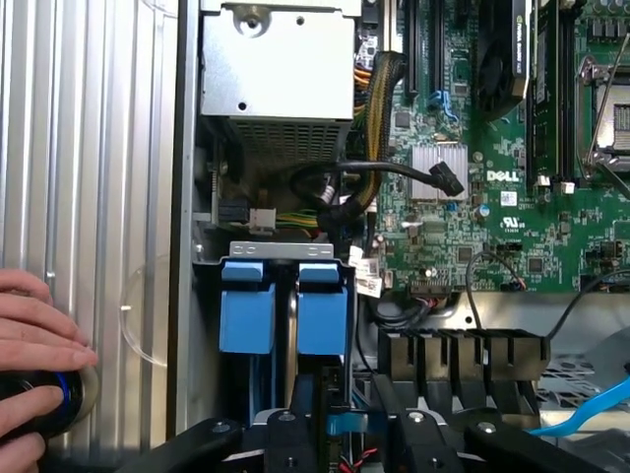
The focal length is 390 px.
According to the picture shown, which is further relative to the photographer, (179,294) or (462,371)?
(462,371)

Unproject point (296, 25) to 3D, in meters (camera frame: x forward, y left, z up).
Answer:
(0.160, 0.007, 0.090)

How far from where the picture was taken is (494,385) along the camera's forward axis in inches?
9.07

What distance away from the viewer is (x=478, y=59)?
292mm

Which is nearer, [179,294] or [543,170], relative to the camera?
[179,294]

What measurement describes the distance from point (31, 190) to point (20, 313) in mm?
114

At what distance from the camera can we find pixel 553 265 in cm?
31.3

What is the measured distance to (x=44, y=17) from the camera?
1.077 ft

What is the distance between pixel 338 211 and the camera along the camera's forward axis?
23.7 cm

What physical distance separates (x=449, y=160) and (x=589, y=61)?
150mm

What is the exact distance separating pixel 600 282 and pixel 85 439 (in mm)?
434

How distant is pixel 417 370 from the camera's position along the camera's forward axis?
0.23 meters

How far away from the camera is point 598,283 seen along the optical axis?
301mm

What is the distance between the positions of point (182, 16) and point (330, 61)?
62mm

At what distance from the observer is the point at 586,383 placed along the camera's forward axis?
277 mm

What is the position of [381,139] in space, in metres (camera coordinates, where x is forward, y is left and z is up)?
(0.228, -0.040, 0.060)

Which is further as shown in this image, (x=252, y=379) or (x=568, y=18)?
(x=568, y=18)

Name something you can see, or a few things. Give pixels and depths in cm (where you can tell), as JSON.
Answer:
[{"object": "black brackets", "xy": [463, 356], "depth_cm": 23.1}, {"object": "blue cable", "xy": [591, 410]}, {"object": "disk", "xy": [323, 307], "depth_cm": 16.6}, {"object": "silver power supply", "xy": [277, 69], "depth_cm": 15.9}, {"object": "thin blue strip", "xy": [345, 422], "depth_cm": 15.6}]
